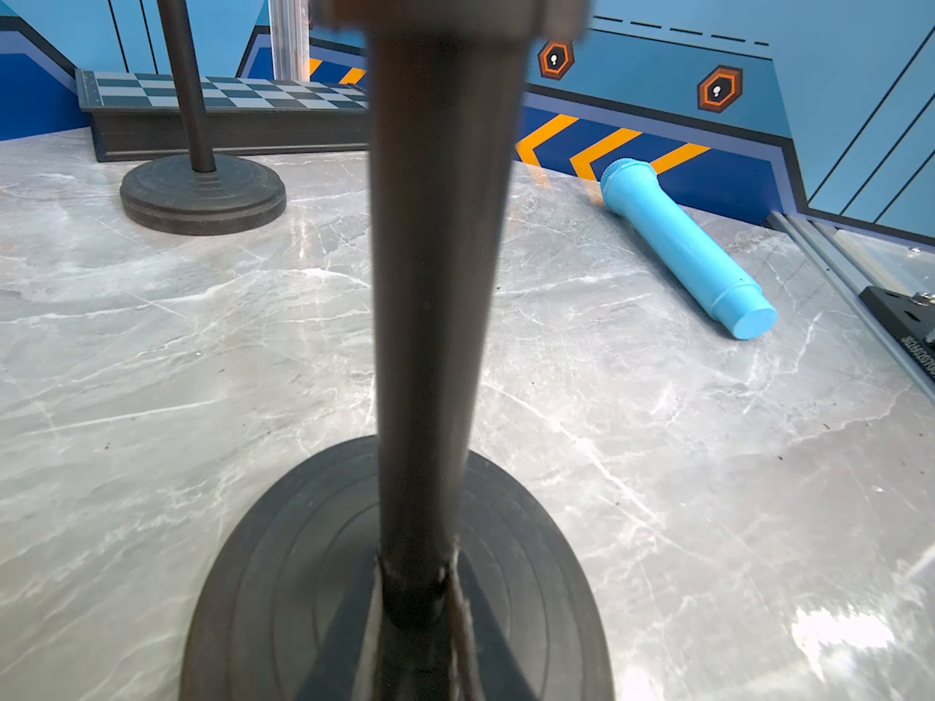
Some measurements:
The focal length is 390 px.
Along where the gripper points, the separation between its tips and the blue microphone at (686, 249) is 0.235m.
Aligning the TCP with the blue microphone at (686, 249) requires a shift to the right.
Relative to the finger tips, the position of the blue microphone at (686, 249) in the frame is higher.
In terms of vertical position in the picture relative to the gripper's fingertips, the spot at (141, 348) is further up.
